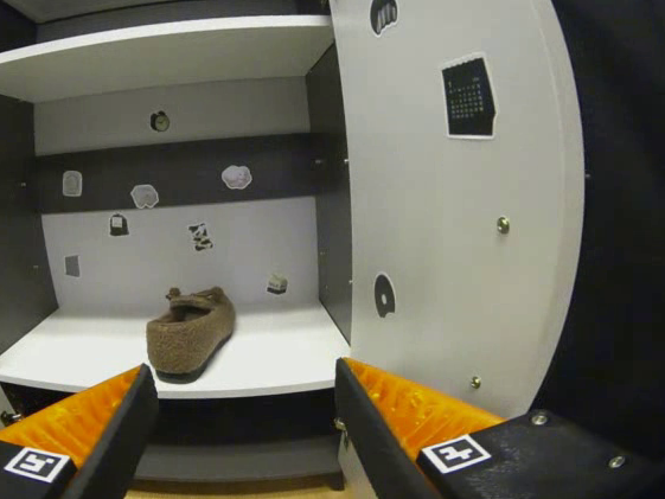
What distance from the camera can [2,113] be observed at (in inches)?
14.95

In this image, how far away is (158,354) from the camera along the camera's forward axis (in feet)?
1.34

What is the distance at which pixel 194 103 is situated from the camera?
0.56m

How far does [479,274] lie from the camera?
19.8cm

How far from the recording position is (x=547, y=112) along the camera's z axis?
0.422 ft

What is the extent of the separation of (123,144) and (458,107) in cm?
56.7

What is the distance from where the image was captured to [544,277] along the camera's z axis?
0.15 meters

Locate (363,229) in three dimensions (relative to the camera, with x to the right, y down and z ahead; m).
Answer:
(0.030, -0.021, 0.368)

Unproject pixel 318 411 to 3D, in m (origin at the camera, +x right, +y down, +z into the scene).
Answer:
(-0.008, 0.351, 0.663)

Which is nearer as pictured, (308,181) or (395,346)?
(395,346)

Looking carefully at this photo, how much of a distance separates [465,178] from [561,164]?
0.07 metres

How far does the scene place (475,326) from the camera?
0.20 metres

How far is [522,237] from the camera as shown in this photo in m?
0.16

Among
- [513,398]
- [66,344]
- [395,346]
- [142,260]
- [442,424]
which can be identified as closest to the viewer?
[442,424]

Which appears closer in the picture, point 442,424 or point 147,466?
point 442,424

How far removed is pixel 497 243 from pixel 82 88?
607 mm

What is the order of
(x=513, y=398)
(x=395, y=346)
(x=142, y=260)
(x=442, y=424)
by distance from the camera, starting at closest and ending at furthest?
1. (x=442, y=424)
2. (x=513, y=398)
3. (x=395, y=346)
4. (x=142, y=260)

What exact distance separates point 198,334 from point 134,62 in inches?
16.37

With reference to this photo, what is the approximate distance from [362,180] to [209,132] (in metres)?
0.36

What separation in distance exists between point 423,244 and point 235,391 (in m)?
0.32

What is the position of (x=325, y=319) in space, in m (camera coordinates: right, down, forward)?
(-0.008, 0.135, 0.635)

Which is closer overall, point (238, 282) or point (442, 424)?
point (442, 424)

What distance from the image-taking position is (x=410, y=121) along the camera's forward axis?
244 mm
